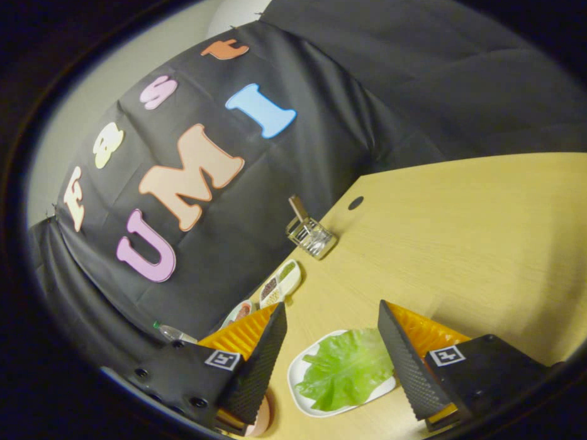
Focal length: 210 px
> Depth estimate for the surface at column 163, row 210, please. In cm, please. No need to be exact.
72 cm
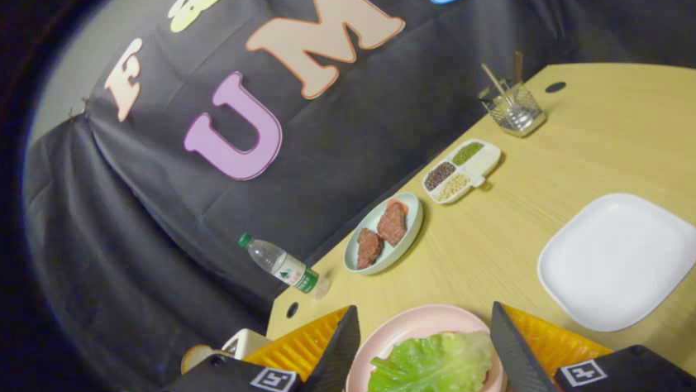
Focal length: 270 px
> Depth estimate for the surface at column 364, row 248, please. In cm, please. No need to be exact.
54 cm
